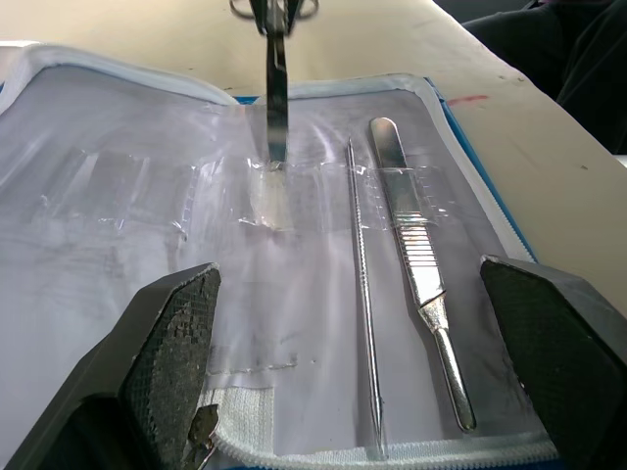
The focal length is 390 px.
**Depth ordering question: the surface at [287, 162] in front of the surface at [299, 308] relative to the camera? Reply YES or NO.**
NO

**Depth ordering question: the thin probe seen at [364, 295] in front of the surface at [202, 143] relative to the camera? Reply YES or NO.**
YES

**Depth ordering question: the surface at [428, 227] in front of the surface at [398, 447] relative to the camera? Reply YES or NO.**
NO

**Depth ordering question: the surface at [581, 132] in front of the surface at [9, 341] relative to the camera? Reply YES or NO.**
NO

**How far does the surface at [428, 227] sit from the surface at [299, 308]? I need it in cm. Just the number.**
4.6

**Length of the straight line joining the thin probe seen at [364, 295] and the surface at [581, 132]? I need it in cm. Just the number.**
11.8

